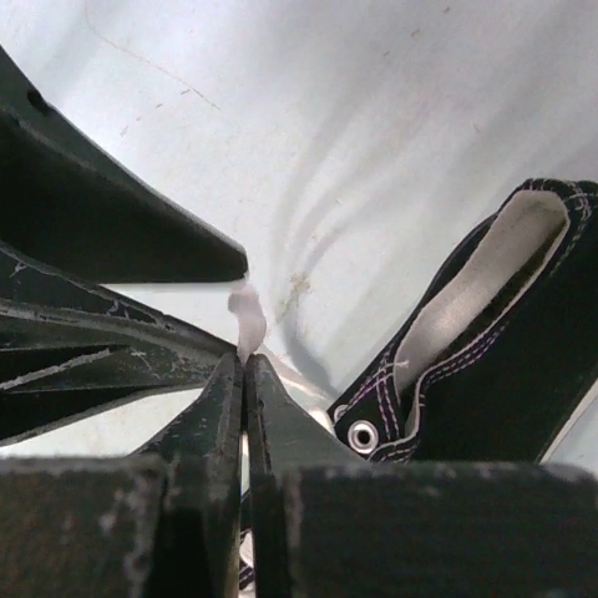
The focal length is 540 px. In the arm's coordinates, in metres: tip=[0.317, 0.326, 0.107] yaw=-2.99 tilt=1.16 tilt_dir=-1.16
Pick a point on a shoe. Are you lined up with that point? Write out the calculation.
Shoe: pixel (474, 391)
Going straight down, the gripper lands at: (361, 379)
Offset right in the picture ≈ 0.051 m
Offset up in the picture ≈ -0.007 m
Picture right, in the arm's axes = (cos(yaw), sin(yaw)) = (cos(-2.99), sin(-2.99)) = (-0.989, -0.151)
Picture up, in the arm's axes = (-sin(yaw), cos(yaw)) = (0.151, -0.989)
Move = offset right × picture right + offset up × picture up = 0.051 × (-0.989, -0.151) + (-0.007) × (0.151, -0.989) = (-0.051, -0.001) m
Target = tip + move = (0.317, 0.326) + (-0.051, -0.001) = (0.266, 0.325) m
Distance to move = √((-0.051)² + (-0.001)²) = 0.051 m
Lined up (within 0.02 m)? 0.051 ≥ 0.02, so no
